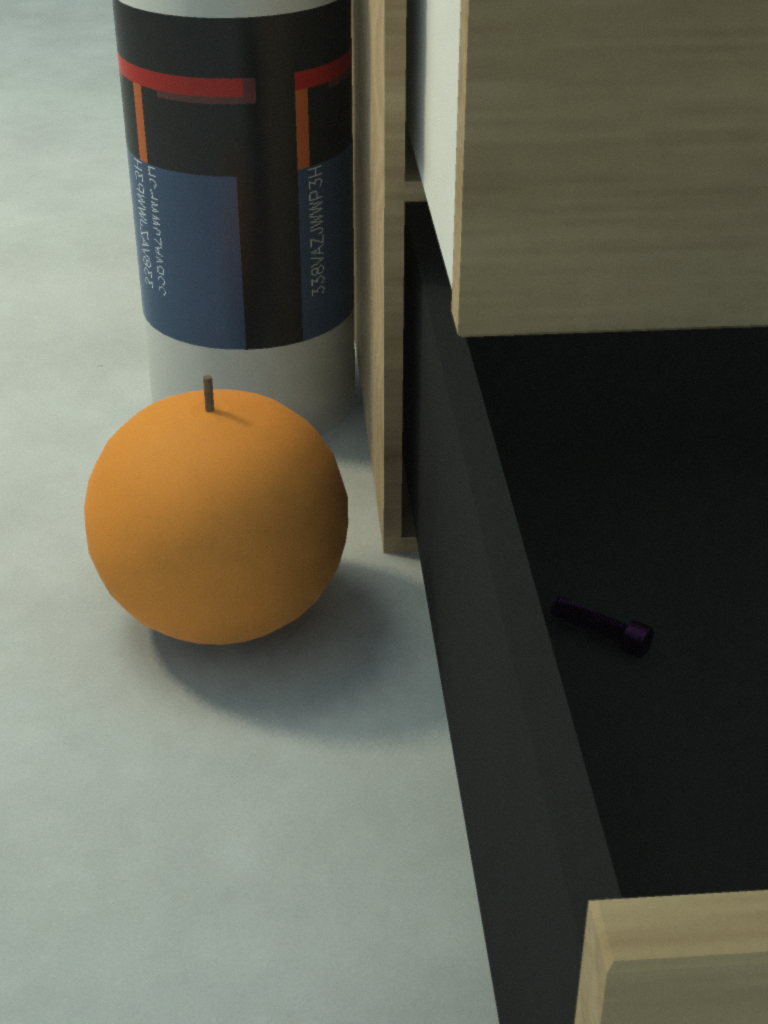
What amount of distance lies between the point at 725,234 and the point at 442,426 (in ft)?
0.31

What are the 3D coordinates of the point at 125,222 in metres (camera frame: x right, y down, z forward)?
(-0.123, -0.138, 0.692)

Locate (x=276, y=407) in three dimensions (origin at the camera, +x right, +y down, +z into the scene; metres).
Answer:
(-0.030, -0.029, 0.409)

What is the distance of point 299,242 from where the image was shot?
1.570 feet

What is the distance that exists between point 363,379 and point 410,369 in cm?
8.3

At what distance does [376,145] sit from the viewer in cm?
41.9

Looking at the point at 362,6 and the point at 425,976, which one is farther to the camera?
the point at 362,6

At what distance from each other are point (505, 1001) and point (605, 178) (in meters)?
0.17

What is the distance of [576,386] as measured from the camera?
491 millimetres

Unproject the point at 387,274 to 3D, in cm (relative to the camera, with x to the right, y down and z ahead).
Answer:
(0.1, -6.7, 41.0)

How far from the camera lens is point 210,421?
39.4 cm

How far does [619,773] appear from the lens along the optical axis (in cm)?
36.7

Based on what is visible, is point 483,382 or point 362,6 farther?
point 483,382

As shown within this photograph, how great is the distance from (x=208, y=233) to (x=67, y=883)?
218mm

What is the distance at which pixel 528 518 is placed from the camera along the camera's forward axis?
464mm

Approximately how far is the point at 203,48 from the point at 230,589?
0.17 meters

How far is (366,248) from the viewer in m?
0.49

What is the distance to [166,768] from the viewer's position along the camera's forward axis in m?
0.38

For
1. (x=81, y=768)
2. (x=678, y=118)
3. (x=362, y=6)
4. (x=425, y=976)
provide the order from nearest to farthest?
(x=678, y=118), (x=425, y=976), (x=81, y=768), (x=362, y=6)

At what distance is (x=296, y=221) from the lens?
0.47 metres

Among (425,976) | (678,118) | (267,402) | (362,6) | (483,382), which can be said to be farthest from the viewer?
(483,382)

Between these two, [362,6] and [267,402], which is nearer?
[267,402]

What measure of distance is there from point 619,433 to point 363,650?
136mm
